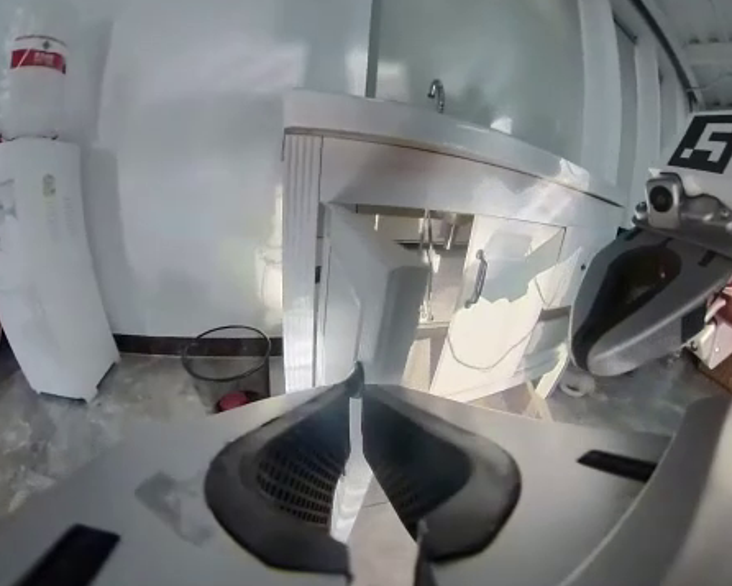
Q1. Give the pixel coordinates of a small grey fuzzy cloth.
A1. I'd need a view that shows the small grey fuzzy cloth, and this one doesn't.

